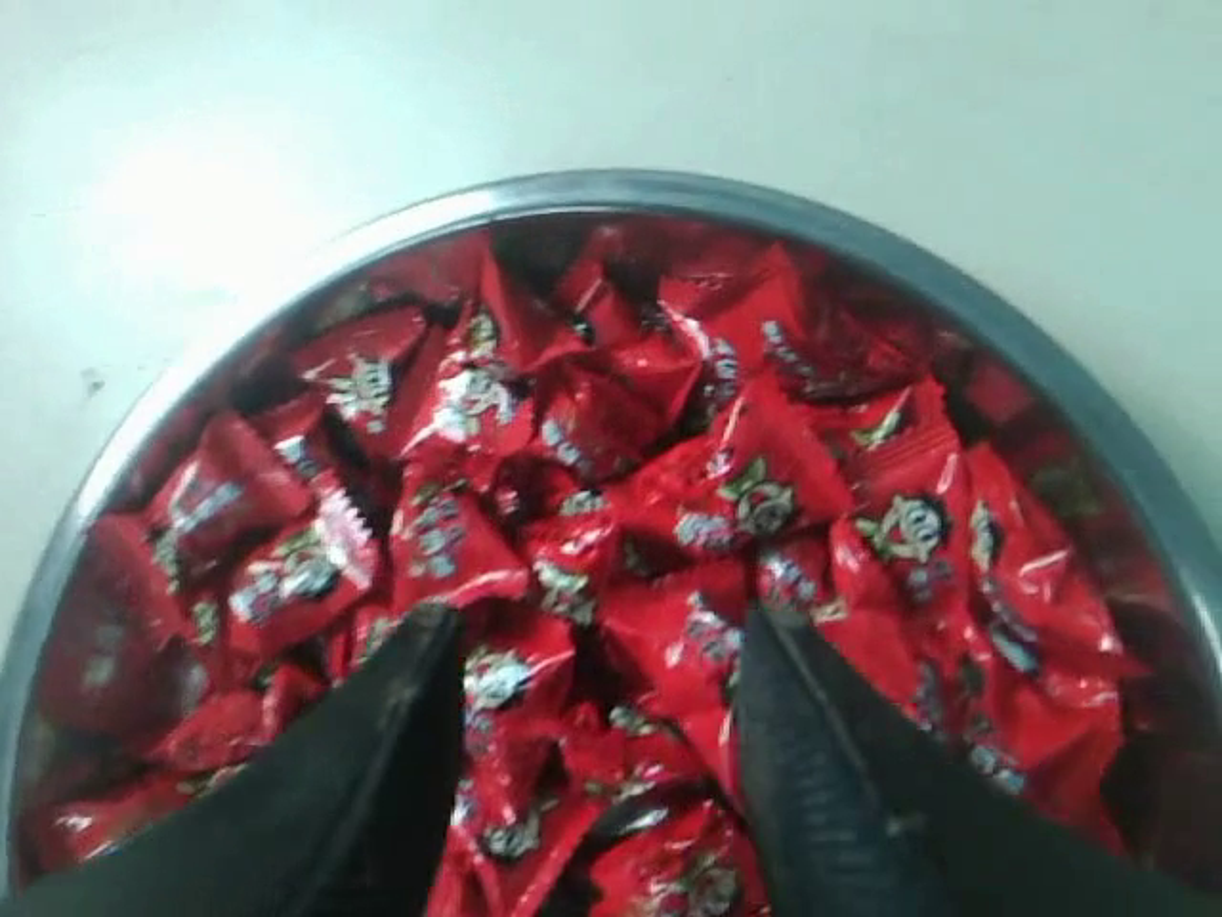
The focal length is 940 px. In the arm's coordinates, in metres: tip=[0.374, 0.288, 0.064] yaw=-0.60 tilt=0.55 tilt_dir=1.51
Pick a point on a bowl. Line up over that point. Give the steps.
Bowl: at (631, 190)
Where the gripper would land: (676, 633)
Error right in the picture ≈ -0.010 m
Error up in the picture ≈ 0.080 m
Picture right, in the arm's axes = (cos(yaw), sin(yaw)) = (cos(-0.60), sin(-0.60)) = (0.825, -0.565)
Picture up, in the arm's axes = (-sin(yaw), cos(yaw)) = (0.565, 0.825)
Move = error right × picture right + error up × picture up = -0.010 × (0.825, -0.565) + 0.080 × (0.565, 0.825) = (0.037, 0.072) m
New position = tip + move = (0.374, 0.288) + (0.037, 0.072) = (0.411, 0.360) m
Length of the move = √(0.037² + 0.072²) = 0.081 m
Lined up to begin with (within 0.02 m)? 0.081 ≥ 0.02, so no
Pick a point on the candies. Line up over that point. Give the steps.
Candies: at (736, 490)
Where the gripper would land: (676, 633)
Error right in the picture ≈ 0.010 m
Error up in the picture ≈ 0.025 m
Picture right, in the arm's axes = (cos(yaw), sin(yaw)) = (cos(-0.60), sin(-0.60)) = (0.825, -0.565)
Picture up, in the arm's axes = (-sin(yaw), cos(yaw)) = (0.565, 0.825)
Move = error right × picture right + error up × picture up = 0.010 × (0.825, -0.565) + 0.025 × (0.565, 0.825) = (0.022, 0.015) m
New position = tip + move = (0.374, 0.288) + (0.022, 0.015) = (0.396, 0.303) m
Length of the move = √(0.022² + 0.015²) = 0.027 m
Lined up to begin with (within 0.02 m)? 0.027 ≥ 0.02, so no
